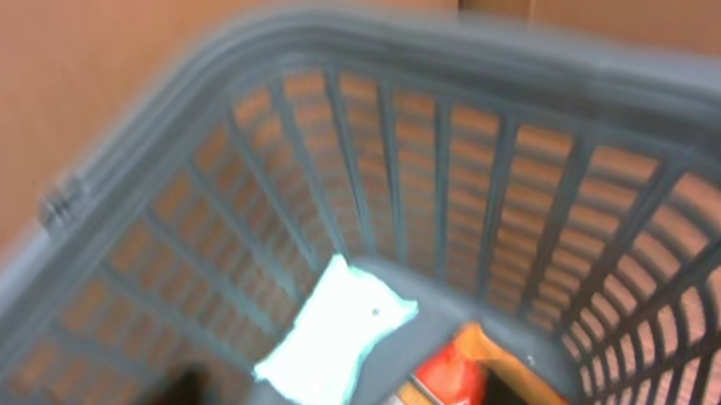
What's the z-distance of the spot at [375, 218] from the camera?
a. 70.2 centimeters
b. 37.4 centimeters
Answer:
b. 37.4 centimeters
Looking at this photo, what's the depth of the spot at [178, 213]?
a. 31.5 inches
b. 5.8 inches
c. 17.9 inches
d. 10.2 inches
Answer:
d. 10.2 inches
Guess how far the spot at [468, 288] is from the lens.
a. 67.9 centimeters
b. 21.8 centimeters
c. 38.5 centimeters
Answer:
c. 38.5 centimeters
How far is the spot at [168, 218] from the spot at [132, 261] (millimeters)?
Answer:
30 millimeters
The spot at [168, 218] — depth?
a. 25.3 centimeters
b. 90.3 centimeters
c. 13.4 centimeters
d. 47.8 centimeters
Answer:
a. 25.3 centimeters
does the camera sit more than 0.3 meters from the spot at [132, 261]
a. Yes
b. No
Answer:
b. No
